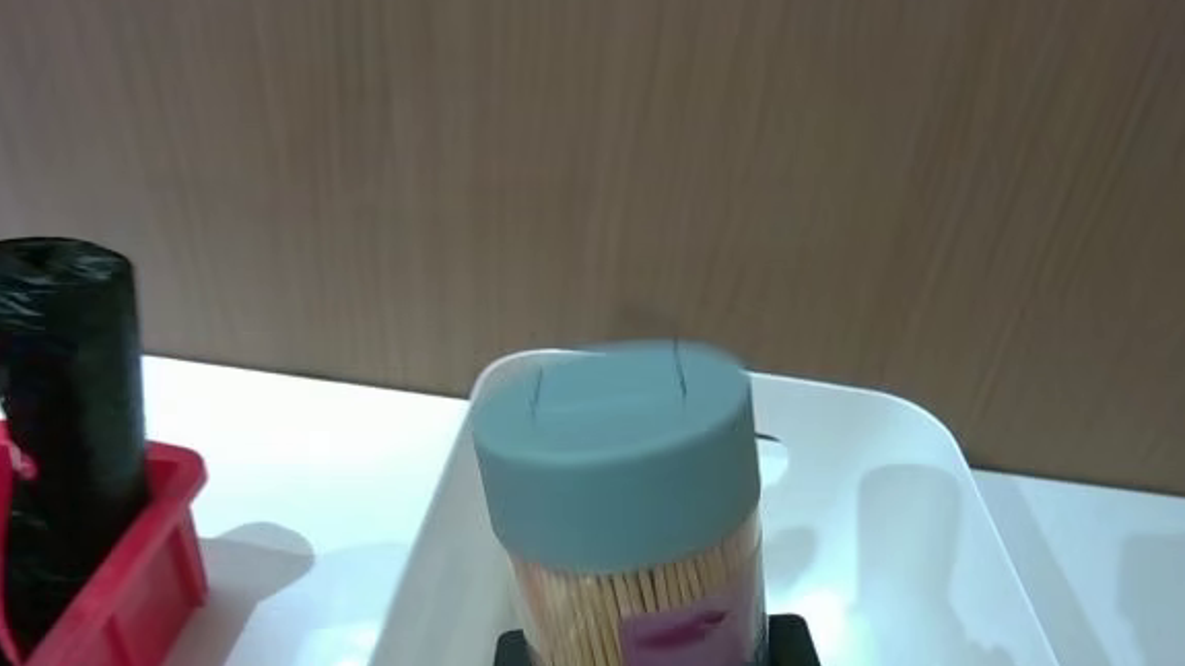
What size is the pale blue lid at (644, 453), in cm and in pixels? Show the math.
True span ~ 4.2 cm
Edge pixels: (484, 489), (753, 429)
Span in pixels = sqrt((753 - 484)**2 + (489 - 429)**2) = 276 px
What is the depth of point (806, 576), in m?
0.39
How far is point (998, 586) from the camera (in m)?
0.27
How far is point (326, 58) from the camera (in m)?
0.39
